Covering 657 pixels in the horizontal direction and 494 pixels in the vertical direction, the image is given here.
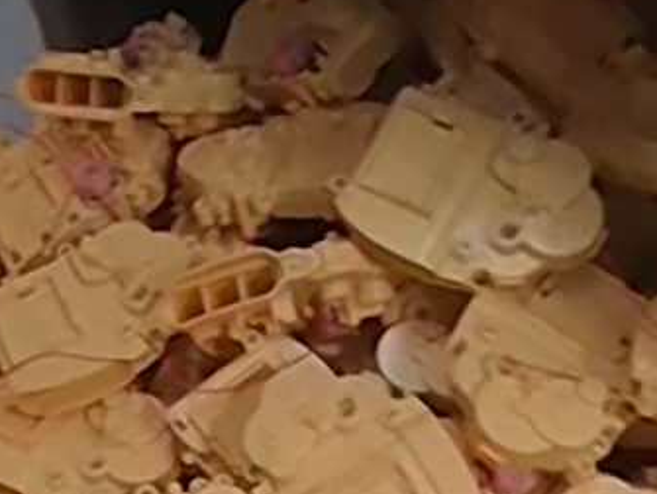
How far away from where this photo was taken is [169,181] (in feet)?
1.868

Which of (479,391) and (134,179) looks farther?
(134,179)

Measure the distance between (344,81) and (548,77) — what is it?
0.094 meters

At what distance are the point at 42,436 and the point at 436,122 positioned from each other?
213 mm

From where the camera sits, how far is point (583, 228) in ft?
1.474

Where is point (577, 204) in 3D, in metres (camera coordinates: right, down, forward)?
(0.093, -0.015, 0.454)

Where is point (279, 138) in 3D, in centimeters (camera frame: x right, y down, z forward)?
(-2.3, -4.9, 54.1)

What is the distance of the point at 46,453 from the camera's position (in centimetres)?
49.3

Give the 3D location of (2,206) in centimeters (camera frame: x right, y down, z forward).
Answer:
(-15.9, -2.0, 56.6)

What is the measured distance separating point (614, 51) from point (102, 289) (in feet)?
0.783

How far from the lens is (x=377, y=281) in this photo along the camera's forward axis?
0.487 metres

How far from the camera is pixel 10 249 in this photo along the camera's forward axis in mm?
551

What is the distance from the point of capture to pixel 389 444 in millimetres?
435

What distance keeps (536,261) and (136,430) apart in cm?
18.1

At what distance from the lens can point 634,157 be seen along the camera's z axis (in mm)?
455

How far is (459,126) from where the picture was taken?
1.562 ft

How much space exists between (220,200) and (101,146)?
68mm

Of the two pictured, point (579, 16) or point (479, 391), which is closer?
point (479, 391)

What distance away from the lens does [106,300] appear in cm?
51.3

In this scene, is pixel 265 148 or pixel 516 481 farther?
pixel 265 148

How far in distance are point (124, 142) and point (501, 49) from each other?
17.5 cm
